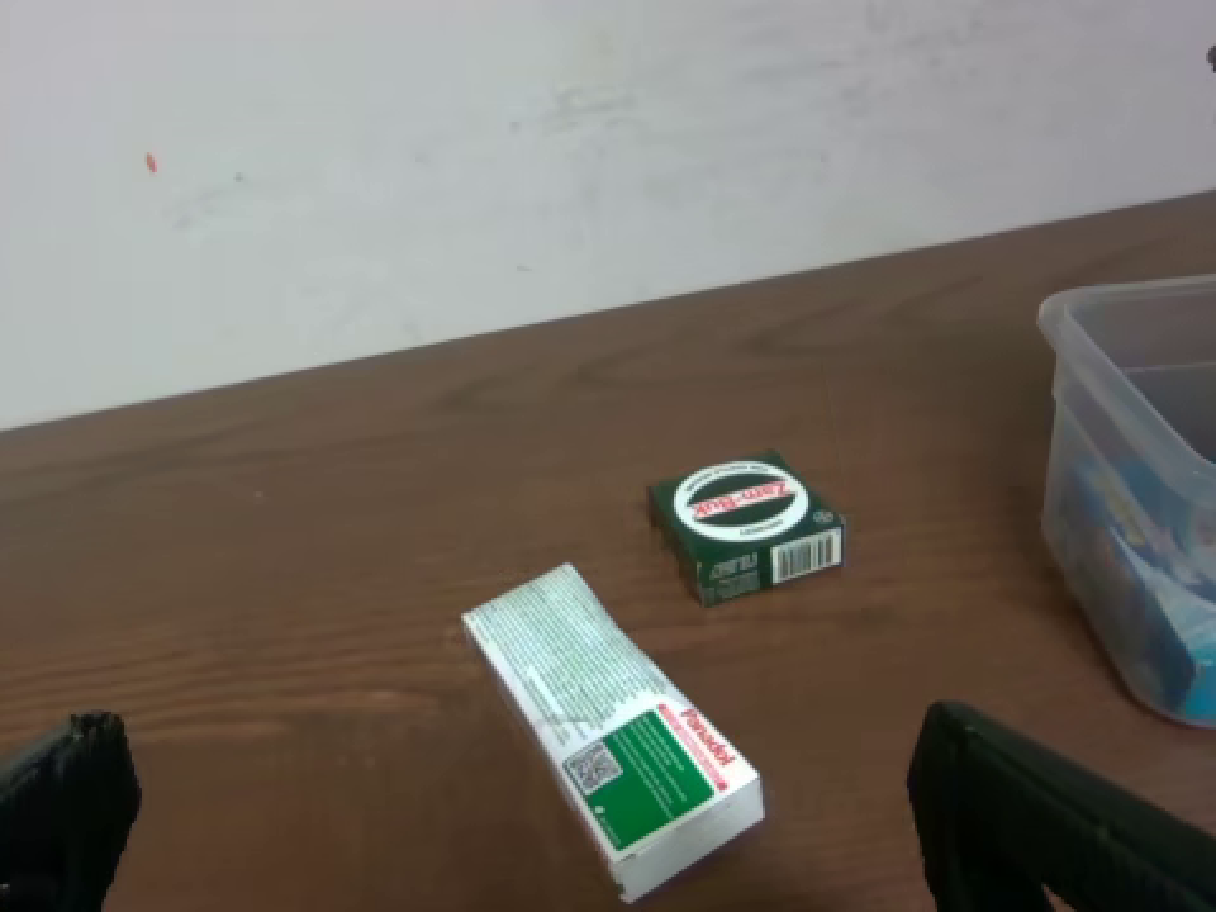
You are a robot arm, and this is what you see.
Query: Let's figure out how wide the green Zam-Buk box is. Use centimetres. Number only.
Result: 6.5
Query: Could you work out the distance between the green Zam-Buk box at (753, 530) and the container at (1174, 505) in centimetres? Number only.
Result: 13.6
Query: What's the camera depth reading for the container at (1174, 505) in centimetres? Number only.
Result: 23.6
Query: Can you tell how far the green Zam-Buk box is from the camera in centimetres? Number only.
Result: 33.5
